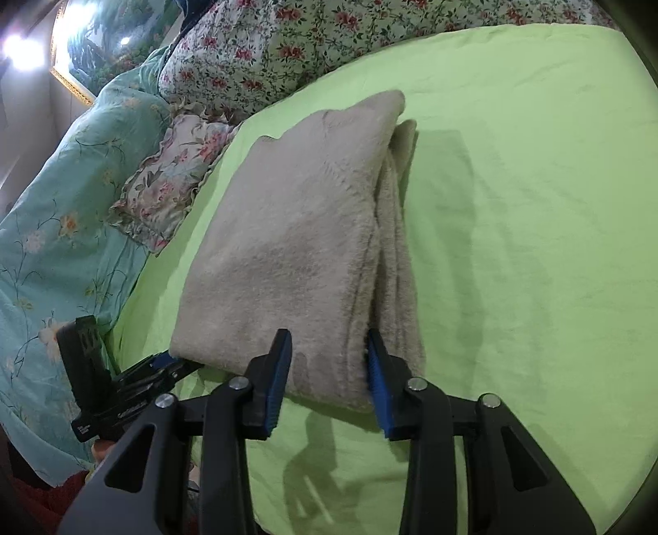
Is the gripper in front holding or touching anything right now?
Its jaws are open at the near edge of the folded beige cloth, and it doesn't clearly have a grip on anything.
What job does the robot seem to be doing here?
It seems to be folding or handling a soft beige cloth on a bed.
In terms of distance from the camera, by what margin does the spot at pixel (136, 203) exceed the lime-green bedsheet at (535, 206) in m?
0.422 metres.
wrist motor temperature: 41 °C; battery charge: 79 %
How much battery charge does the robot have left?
79 %
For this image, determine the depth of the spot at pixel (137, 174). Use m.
0.531 metres.
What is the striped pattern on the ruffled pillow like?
It isn't striped; it has a floral pattern.
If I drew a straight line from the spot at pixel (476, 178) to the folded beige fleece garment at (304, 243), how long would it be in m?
0.132 metres.
